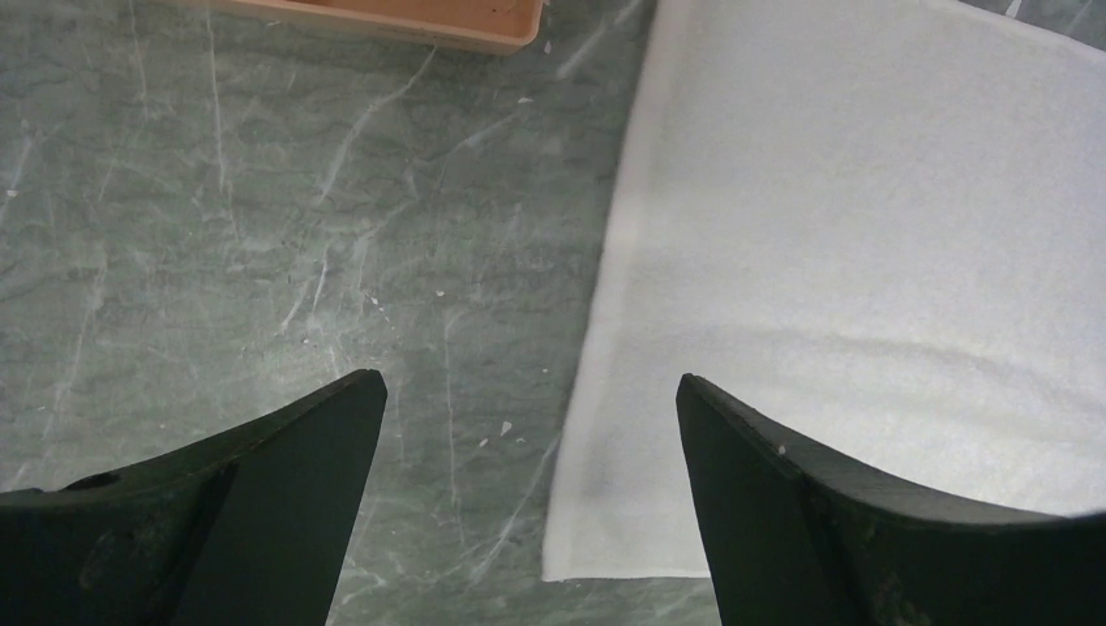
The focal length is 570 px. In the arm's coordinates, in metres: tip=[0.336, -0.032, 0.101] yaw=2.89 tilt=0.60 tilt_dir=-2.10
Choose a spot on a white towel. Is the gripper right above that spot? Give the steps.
White towel: at (854, 254)
Where the gripper would land: (495, 288)
Gap right in the image ≈ 0.171 m
Gap up in the image ≈ 0.011 m
Image right, in the arm's axes = (cos(yaw), sin(yaw)) = (cos(2.89), sin(2.89)) = (-0.969, 0.249)
Image up, in the arm's axes = (-sin(yaw), cos(yaw)) = (-0.249, -0.969)
Move = gap right · image right + gap up · image up = 0.171 · (-0.969, 0.249) + 0.011 · (-0.249, -0.969) = (-0.168, 0.032) m
Target = tip + move = (0.336, -0.032) + (-0.168, 0.032) = (0.168, 0.000) m
Distance to move = √((-0.168)² + 0.032²) = 0.171 m
Lined up (within 0.02 m)? 0.171 ≥ 0.02, so no
